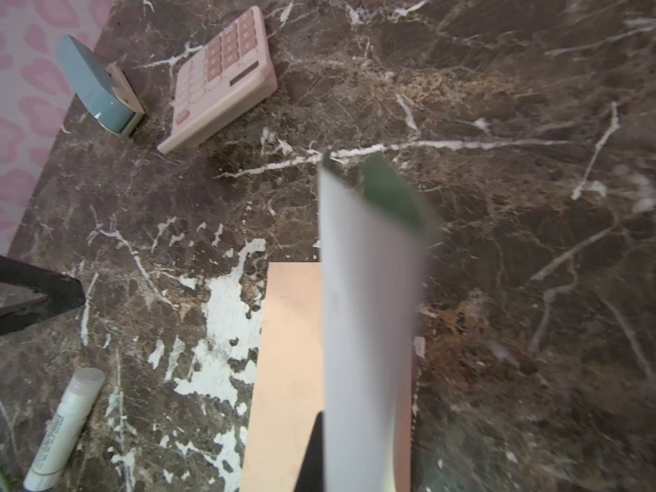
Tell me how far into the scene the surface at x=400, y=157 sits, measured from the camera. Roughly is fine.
~20cm
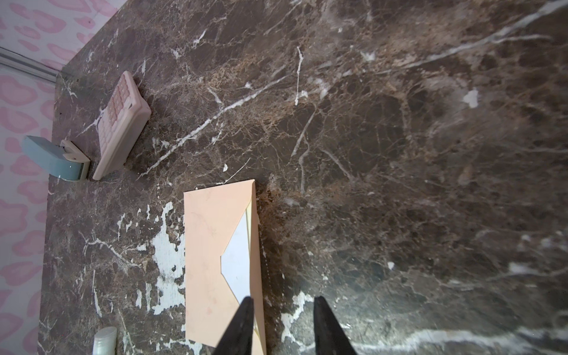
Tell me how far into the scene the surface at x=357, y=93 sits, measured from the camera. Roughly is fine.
~17cm
